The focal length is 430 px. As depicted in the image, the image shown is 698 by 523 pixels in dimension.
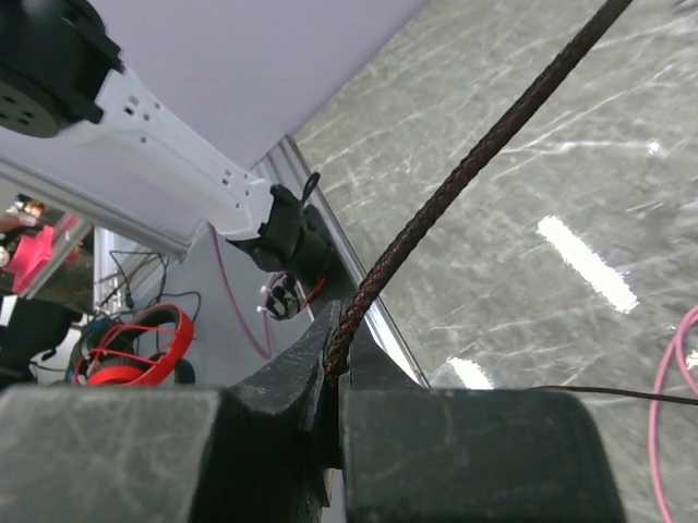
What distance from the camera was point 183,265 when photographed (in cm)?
80.4

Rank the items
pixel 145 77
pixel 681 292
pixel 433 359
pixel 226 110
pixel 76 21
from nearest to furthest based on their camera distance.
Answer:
pixel 76 21 → pixel 681 292 → pixel 433 359 → pixel 145 77 → pixel 226 110

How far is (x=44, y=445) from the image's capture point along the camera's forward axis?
0.103 feet

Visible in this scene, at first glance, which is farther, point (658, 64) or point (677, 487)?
point (658, 64)

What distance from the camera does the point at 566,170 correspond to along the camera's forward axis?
443 mm

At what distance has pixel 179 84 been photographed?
64.7 cm

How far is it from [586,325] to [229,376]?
0.46 meters

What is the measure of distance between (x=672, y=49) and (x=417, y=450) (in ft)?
1.82

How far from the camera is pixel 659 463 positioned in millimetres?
312

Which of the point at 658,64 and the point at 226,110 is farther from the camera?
the point at 226,110

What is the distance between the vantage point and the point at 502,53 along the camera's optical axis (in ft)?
1.83

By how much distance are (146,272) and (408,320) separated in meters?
0.62

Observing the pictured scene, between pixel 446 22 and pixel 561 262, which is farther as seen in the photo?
pixel 446 22

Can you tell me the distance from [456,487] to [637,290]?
40.8 centimetres

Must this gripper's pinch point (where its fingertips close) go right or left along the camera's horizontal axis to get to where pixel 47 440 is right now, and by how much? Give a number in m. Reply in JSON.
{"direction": "left", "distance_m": 0.018}

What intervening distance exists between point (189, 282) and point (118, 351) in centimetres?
15.9

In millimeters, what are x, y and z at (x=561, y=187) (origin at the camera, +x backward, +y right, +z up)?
(-440, 210, 74)

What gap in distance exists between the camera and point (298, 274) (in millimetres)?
554

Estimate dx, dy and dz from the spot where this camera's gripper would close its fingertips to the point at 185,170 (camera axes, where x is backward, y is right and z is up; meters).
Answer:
(-0.231, -0.147, 0.098)

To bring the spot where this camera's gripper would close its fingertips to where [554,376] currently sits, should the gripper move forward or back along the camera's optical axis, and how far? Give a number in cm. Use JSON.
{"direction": "forward", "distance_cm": 22.6}

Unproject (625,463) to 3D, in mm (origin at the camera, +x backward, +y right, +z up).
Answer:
(-323, 205, -156)

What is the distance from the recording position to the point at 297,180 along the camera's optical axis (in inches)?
27.76

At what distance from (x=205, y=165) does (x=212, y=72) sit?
1.102 ft

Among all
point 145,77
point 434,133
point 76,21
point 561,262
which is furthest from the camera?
point 145,77

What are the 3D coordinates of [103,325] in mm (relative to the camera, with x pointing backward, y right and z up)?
(-760, -454, -118)

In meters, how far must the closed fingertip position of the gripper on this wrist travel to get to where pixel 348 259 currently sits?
0.42

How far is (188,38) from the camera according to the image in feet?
2.00
